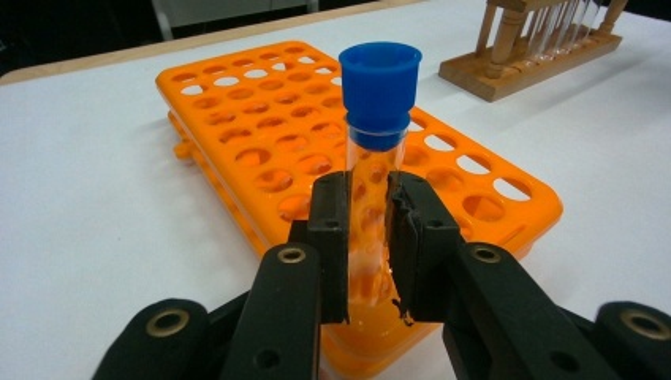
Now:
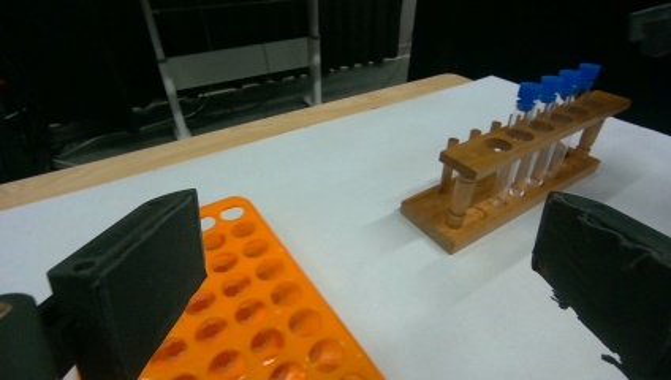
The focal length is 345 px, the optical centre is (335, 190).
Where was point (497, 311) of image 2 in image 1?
[538, 136]
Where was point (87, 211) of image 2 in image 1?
[137, 76]
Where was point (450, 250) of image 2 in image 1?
[489, 99]
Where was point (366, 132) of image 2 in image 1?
[393, 22]
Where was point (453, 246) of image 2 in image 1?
[493, 93]
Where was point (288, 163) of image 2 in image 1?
[323, 44]
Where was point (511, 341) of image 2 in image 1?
[553, 154]
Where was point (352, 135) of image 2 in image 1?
[380, 24]
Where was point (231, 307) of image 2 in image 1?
[317, 100]
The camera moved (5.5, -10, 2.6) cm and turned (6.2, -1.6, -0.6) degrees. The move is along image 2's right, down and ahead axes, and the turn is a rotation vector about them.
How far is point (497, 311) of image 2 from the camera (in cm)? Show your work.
Same point in image 1: (538, 136)
Lens distortion: small
With the camera's turn undone = (538, 136) rotated by (-6.2, 1.6, 0.6) degrees = (549, 175)
Disparity in y = 175 - 311 = -136 px
Pixels from centre = 175 - 190 = -15 px
Depth = (focal length * move down - pixels from centre * move ahead) / disparity = (345 * (-10) - (-15) * 2.6) / (-136) = (-3450 - (-39)) / (-136) = -3411 / (-136) = 25.1 cm
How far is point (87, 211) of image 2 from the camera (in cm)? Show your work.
Same point in image 1: (137, 76)
Lens distortion: small
With the camera's turn undone = (137, 76) rotated by (-6.2, 1.6, 0.6) degrees = (156, 116)
Disparity in y = 116 - 211 = -95 px
Pixels from centre = 116 - 190 = -74 px
Depth = (focal length * move down - pixels from centre * move ahead) / disparity = (345 * (-10) - (-74) * 2.6) / (-95) = (-3450 - (-192.4)) / (-95) = -3257.6 / (-95) = 34.3 cm
